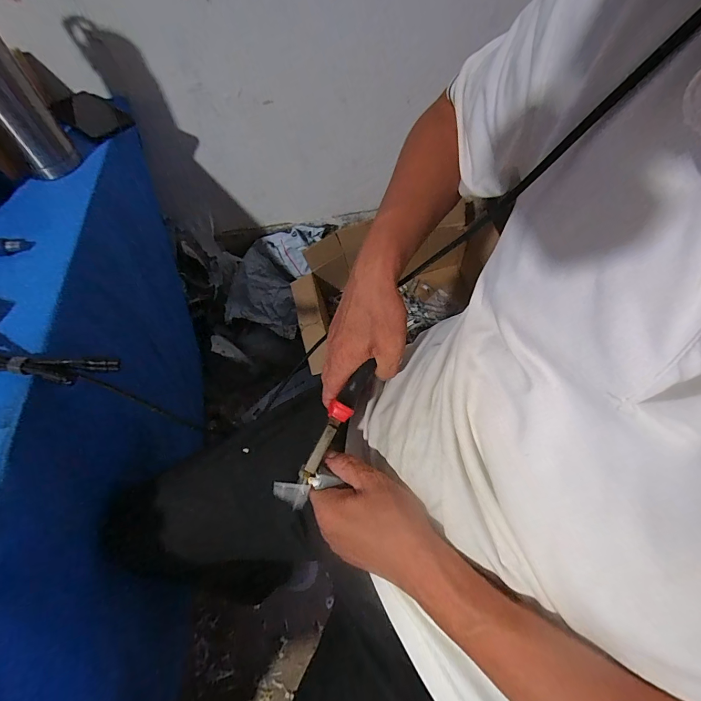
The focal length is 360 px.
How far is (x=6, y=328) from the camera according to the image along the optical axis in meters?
0.40

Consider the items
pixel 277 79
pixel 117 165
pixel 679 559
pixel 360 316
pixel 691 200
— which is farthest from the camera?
pixel 277 79

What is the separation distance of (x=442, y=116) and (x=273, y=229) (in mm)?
678

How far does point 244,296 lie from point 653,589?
928 millimetres

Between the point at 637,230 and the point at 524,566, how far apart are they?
20.9cm

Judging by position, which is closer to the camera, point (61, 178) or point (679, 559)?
point (679, 559)

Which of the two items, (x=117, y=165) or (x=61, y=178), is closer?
(x=61, y=178)

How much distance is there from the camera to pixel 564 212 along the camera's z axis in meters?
0.21

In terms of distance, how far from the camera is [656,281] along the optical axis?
16.4 cm

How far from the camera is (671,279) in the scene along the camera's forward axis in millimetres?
160

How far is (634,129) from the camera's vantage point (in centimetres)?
17.2

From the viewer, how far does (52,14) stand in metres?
0.57

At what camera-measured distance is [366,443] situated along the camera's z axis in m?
0.35

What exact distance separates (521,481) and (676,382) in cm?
10.4

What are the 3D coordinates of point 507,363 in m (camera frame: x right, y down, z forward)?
(0.110, 0.009, 0.255)

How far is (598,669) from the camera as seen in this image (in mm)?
215

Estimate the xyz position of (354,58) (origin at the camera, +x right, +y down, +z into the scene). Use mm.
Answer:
(8, -537, 671)

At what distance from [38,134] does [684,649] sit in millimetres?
819

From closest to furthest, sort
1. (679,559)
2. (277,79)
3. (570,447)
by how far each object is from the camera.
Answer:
(679,559), (570,447), (277,79)

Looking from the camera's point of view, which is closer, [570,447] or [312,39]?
[570,447]

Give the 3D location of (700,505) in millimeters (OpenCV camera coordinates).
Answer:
(161, 71, 167)

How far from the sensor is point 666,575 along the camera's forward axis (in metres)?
0.18

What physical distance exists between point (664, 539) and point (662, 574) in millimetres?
18
